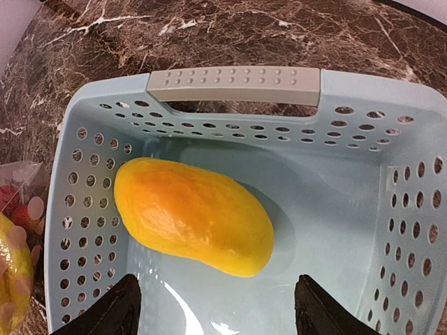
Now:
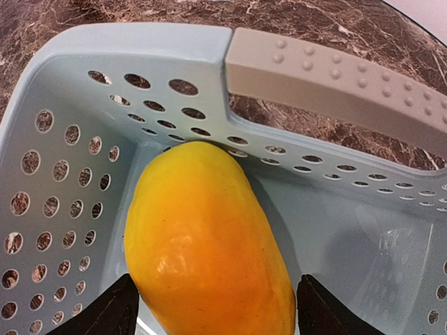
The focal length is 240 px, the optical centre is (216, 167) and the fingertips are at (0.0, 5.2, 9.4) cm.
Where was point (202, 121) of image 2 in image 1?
[163, 118]
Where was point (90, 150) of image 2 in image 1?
[111, 147]
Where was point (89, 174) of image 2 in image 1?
[112, 161]
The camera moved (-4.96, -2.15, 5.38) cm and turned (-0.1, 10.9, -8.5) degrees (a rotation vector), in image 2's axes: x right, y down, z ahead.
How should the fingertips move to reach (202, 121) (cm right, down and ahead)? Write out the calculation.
Same point in image 1: (163, 118)
Lens distortion: small
With the camera's turn undone = (163, 118) rotated by (0.1, -10.9, 8.5) degrees = (121, 103)
Disparity in x = 121 − 202 = -81 px
Pixels from centre = 121 − 216 = -95 px
Depth = (focal length × move right − pixels from centre × move ahead) ÷ disparity = (240 × (-4.96) − (-95) × 5.38) ÷ (-81) = (-1190.4 − (-511.1)) ÷ (-81) = -679.3 ÷ (-81) = 8.4 cm
Right of the camera = (x − centre x) × depth ÷ focal length = (202 − 216) × 8.4 ÷ 240 = -0.5 cm
Down from the camera = (y − centre y) × depth ÷ focal length = (121 − 167) × 8.4 ÷ 240 = -1.6 cm
Offset = (right, down, depth) − fingertips = (-0.5, -1.6, 8.4) − (0.0, 5.2, 9.4) = (-0.5, -6.8, -1.0) cm
Between the fingers? no
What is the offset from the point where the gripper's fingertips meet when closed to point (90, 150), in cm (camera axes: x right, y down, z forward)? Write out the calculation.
Same point in image 1: (111, 147)
Lens distortion: large, but it mostly cancels out here
With the camera's turn undone = (111, 147) rotated by (0.1, -10.9, 8.5) degrees = (56, 124)
Disparity in x = 56 − 90 = -34 px
Pixels from centre = 56 − 216 = -160 px
Depth = (focal length × move right − pixels from centre × move ahead) ÷ disparity = (240 × (-4.96) − (-160) × 5.38) ÷ (-34) = (-1190.4 − (-860.8)) ÷ (-34) = -329.6 ÷ (-34) = 9.7 cm
Right of the camera ≈ -5.7 cm
Down from the camera ≈ -0.8 cm
Offset = (right, down, depth) − fingertips = (-5.7, -0.8, 9.7) − (0.0, 5.2, 9.4) = (-5.7, -6.0, 0.3) cm
Between the fingers? no
